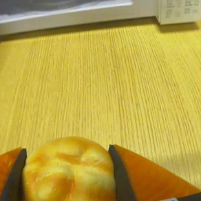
Of the golden round bread bun located at [68, 184] and point [131, 21], the one farther from the camera is point [131, 21].
Between point [109, 32] and point [29, 104], the lens is nearest to point [29, 104].
The wooden bench located at [172, 95] appears at a camera distance of 27.4 cm.
From where the picture was taken, point [35, 3] is about 37.5 cm away.
Measured from the camera, point [62, 152] is 13.2 cm away.
